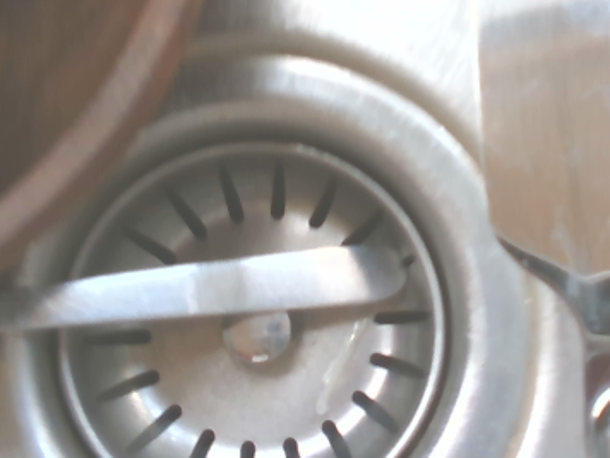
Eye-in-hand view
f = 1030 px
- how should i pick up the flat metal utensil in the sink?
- pinch its handle by the edges and lift gently
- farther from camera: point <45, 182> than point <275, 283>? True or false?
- False
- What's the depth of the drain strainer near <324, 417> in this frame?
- 22.2 centimeters
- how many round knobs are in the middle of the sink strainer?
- just one
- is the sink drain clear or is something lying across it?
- a metal handle is lying across it
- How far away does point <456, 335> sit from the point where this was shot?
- 20.7 centimeters
